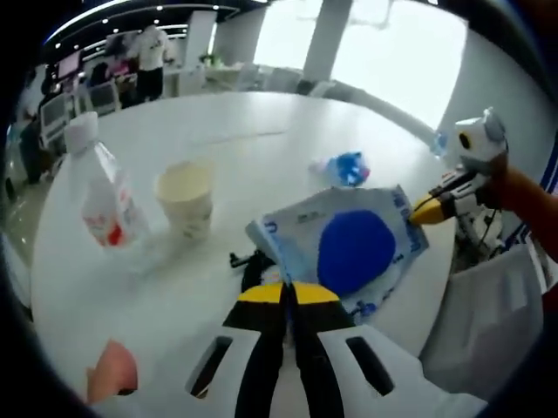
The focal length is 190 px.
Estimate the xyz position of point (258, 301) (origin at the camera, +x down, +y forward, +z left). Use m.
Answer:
(0.050, 0.086, 0.015)

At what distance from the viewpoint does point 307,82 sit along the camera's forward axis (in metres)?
2.245

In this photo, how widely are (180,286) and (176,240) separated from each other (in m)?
0.063

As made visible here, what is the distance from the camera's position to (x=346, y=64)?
207.5 cm

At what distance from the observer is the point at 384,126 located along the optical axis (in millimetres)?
1131

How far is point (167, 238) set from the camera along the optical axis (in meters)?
0.203

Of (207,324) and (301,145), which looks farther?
(301,145)

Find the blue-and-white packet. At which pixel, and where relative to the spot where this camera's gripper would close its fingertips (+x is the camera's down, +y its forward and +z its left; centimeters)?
(353,246), offset (-1.3, 3.0, -6.2)

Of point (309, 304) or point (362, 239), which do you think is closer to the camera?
point (309, 304)

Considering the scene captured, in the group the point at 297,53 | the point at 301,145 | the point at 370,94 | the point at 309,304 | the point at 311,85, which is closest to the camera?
the point at 309,304

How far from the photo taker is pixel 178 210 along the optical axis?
0.162 metres

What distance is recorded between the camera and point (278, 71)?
2.129 meters

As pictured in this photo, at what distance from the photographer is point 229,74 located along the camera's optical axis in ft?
7.951

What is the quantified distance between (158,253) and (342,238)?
211 millimetres

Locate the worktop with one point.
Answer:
(261, 122)

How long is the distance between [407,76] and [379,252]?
2.575m

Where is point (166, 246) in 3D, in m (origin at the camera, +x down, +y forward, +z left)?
(0.052, 0.195, 0.151)

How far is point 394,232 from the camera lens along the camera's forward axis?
19.1cm

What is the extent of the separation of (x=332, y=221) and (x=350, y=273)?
0.159 feet
